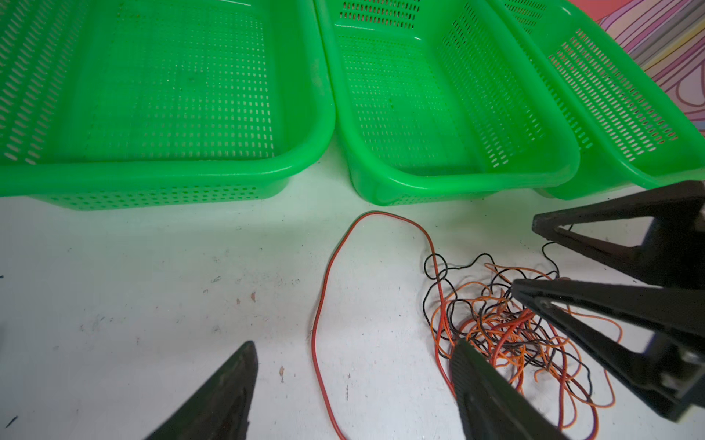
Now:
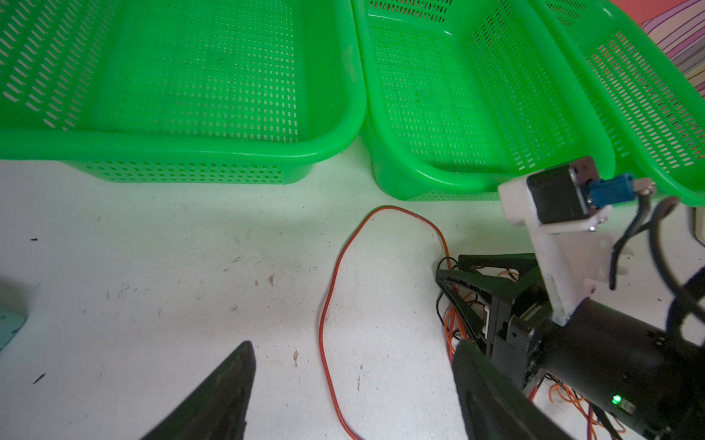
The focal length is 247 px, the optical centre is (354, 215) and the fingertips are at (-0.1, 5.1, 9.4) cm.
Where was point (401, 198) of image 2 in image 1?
[381, 204]
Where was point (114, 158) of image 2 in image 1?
[83, 189]
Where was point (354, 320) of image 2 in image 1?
[340, 329]
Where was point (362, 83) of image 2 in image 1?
[330, 94]
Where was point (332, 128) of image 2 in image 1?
[303, 141]
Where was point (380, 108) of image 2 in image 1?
[349, 118]
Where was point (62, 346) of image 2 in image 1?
[34, 385]
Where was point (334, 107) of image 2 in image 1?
[306, 120]
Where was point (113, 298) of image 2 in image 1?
[87, 330]
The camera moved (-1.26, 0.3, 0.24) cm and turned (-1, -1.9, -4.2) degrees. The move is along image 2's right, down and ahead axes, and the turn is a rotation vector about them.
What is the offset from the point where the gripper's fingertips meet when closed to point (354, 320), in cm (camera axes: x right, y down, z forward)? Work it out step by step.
Match in image 1: (340, 329)
Lens distortion: small
With the camera's turn undone = (340, 329) rotated by (1, 1.9, 4.2) degrees = (340, 323)
Shift in x = 340 − 354 = -14 px
Pixels from centre = 340 − 354 = -14 px
Depth = (focal length × move right − pixels from centre × move ahead) / shift = (247 × (-1.26) − (-14) × 0.24) / (-14) = (-311.22 − (-3.36)) / (-14) = -307.86 / (-14) = 22.0 cm
Right of the camera ≈ 0.0 cm
Down from the camera ≈ 8.7 cm
From the fingertips = (right, down, depth) − fingertips = (0.0, 8.7, 22.0) − (-0.1, 5.1, 9.4) = (0.1, 3.6, 12.6) cm
Would the fingertips close on that exact spot? no
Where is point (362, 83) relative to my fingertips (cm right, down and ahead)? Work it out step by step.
Match in image 1: (330, 94)
Lens distortion: small
With the camera's turn undone = (330, 94) rotated by (1, 1.9, 4.2) degrees = (347, 88)
Shift in x = 347 − 362 = -15 px
Pixels from centre = 347 − 354 = -7 px
Depth = (focal length × move right − pixels from centre × move ahead) / shift = (247 × (-1.26) − (-7) × 0.24) / (-15) = (-311.22 − (-1.68)) / (-15) = -309.54 / (-15) = 20.6 cm
Right of the camera ≈ 0.7 cm
Down from the camera ≈ -10.4 cm
From the fingertips = (right, down, depth) − fingertips = (0.7, -10.4, 20.6) − (-0.1, 5.1, 9.4) = (0.8, -15.5, 11.2) cm
Would the fingertips close on that exact spot? no
